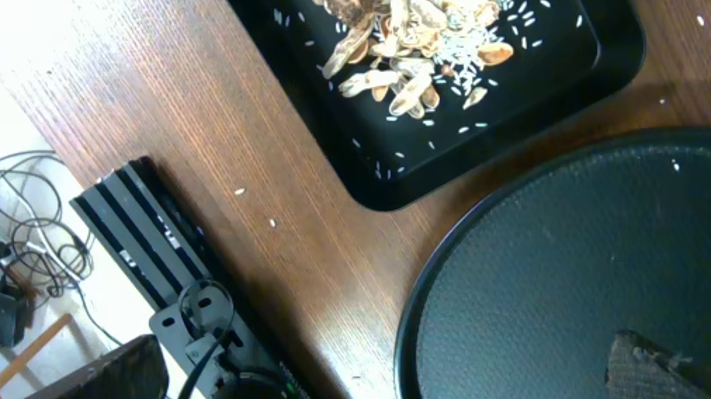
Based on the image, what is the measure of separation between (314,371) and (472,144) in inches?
8.82

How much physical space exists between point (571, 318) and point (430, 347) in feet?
0.352

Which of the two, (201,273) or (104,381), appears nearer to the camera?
(104,381)

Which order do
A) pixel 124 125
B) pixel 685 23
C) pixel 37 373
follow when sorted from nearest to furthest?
pixel 685 23 → pixel 124 125 → pixel 37 373

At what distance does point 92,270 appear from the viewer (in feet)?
4.612

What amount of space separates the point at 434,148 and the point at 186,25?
0.183m

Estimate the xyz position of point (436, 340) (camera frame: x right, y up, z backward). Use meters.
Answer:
(0.063, -0.108, -0.347)

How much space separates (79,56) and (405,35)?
0.225 meters

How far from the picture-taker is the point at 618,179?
290 mm

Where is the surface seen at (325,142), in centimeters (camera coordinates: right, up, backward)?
(-1.8, 3.6, -28.7)

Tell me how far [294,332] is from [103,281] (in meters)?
1.264

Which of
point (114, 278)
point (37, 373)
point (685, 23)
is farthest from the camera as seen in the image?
point (37, 373)

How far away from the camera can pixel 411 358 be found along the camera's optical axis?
353mm

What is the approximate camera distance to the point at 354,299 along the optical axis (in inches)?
13.83

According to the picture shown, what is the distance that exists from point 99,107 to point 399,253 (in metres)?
0.238

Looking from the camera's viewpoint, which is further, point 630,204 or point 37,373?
point 37,373

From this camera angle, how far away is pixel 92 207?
13.32 inches

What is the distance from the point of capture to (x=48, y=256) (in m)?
1.417

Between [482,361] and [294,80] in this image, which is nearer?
[294,80]

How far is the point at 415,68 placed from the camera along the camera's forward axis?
0.932ft

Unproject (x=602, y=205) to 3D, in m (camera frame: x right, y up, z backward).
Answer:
(0.167, -0.004, -0.297)

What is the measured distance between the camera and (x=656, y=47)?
266mm

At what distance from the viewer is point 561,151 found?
29.4 centimetres
